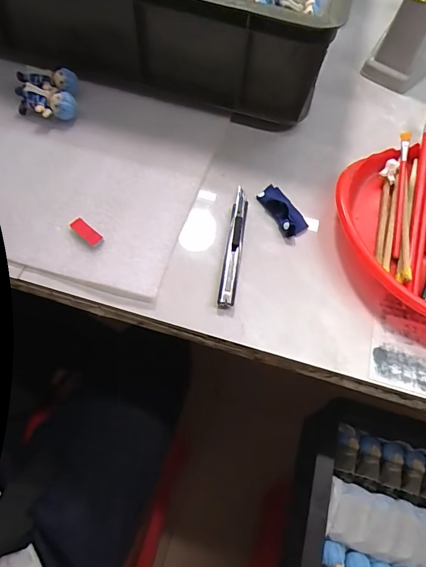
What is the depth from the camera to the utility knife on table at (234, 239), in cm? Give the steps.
Opposite edges: (242, 188), (223, 308)
Physical size across the view: about 11.8 cm
Size in pixels = sqrt((242 - 223)^2 + (308 - 188)^2) = 121 px
Focal length: about 380 px
Depth = focal length * physical size / size in pixels = 380 * 11.8 / 121 = 37.1 cm
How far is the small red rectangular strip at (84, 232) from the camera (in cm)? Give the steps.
Opposite edges: (72, 220), (100, 244)
Physical size across the view: about 3.5 cm
Size in pixels = sqrt((100 - 72)^2 + (244 - 220)^2) = 37 px
Depth = focal length * physical size / size in pixels = 380 * 3.5 / 37 = 35.9 cm
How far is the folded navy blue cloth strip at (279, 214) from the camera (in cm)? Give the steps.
Opposite edges: (265, 188), (299, 235)
Physical size across the view: about 6.1 cm
Size in pixels = sqrt((299 - 265)^2 + (235 - 188)^2) = 58 px
Depth = focal length * physical size / size in pixels = 380 * 6.1 / 58 = 40.0 cm
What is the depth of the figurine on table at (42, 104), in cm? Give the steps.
Opposite edges: (16, 92), (76, 102)
Physical size across the view: about 7.0 cm
Size in pixels = sqrt((76 - 16)^2 + (102 - 92)^2) = 61 px
Depth = focal length * physical size / size in pixels = 380 * 7.0 / 61 = 43.6 cm
